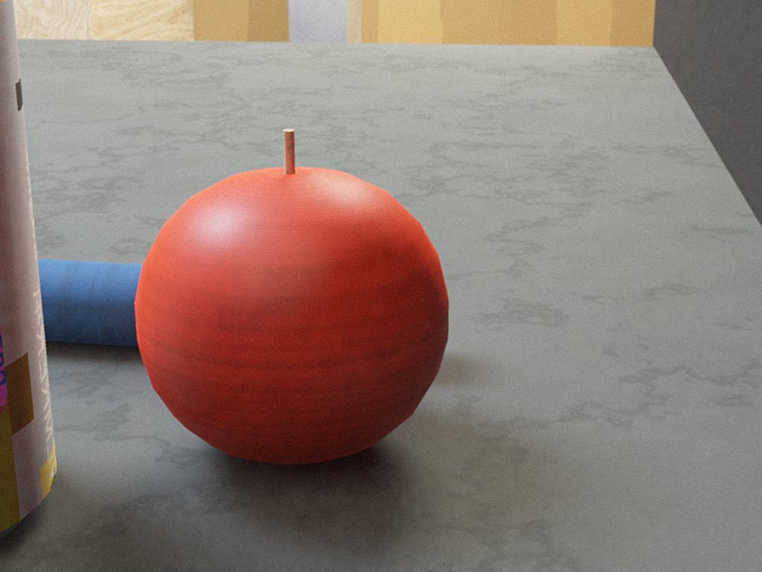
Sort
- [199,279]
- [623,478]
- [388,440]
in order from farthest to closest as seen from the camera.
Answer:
[388,440], [623,478], [199,279]

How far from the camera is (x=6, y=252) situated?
25.3 centimetres

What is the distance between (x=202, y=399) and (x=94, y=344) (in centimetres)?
11.2

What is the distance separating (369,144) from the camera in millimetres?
661

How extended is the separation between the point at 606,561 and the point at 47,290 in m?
0.189

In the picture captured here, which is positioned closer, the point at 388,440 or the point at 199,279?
the point at 199,279

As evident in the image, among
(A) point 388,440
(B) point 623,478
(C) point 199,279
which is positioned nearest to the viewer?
(C) point 199,279

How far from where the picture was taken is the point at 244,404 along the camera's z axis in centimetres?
27.4

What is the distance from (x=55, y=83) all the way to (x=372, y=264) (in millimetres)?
636

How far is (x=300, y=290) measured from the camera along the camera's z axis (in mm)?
268

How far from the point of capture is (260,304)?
26.7 cm

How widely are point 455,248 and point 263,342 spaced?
0.220m

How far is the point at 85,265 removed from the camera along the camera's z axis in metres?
0.374

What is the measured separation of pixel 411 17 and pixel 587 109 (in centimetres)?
235.5

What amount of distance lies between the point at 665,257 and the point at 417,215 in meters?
0.109

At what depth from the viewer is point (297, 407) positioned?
273mm

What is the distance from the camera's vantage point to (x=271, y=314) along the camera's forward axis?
26.7cm

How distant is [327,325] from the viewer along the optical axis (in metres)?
0.269

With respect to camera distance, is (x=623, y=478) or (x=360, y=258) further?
(x=623, y=478)

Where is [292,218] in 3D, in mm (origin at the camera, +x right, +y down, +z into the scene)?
(-19, -15, 275)

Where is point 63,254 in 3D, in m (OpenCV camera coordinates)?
(-0.119, -0.012, 0.474)

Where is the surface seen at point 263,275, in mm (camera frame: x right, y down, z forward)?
(-25, -2, 269)
